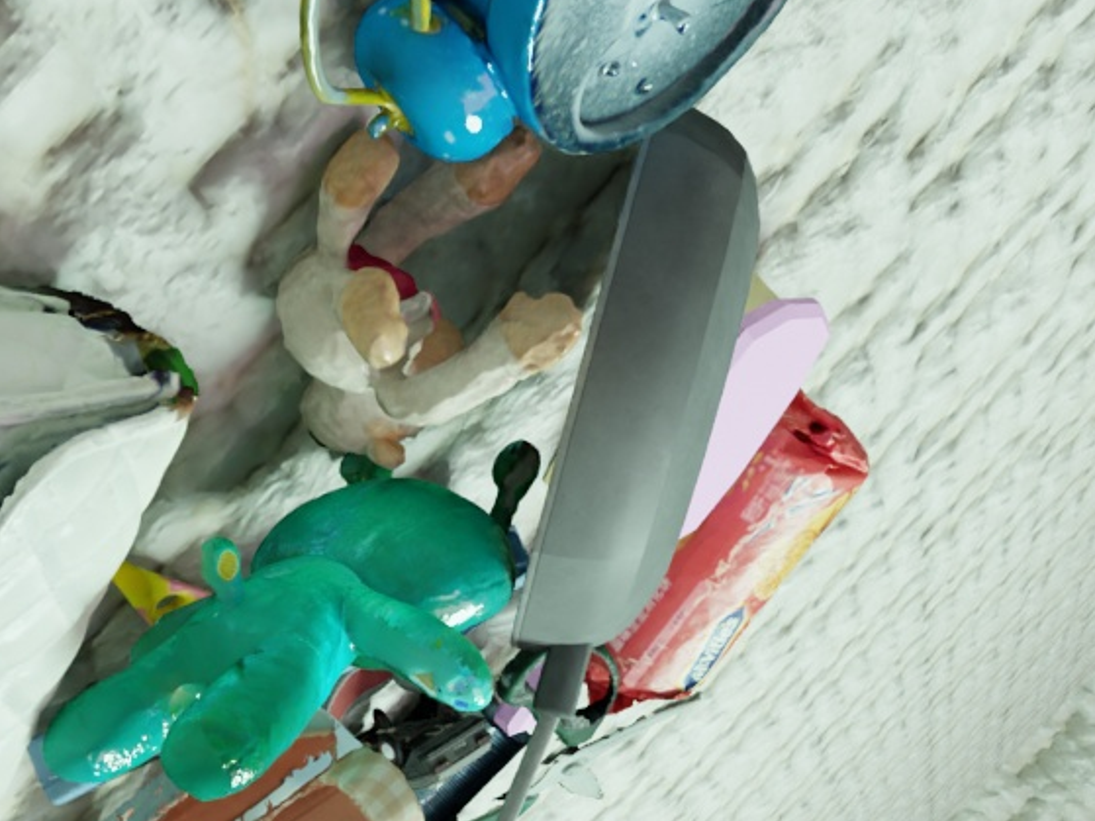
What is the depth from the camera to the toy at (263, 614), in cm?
53.0
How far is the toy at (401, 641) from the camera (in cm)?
74.1
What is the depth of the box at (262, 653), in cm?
63.4
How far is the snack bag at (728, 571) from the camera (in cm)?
82.9
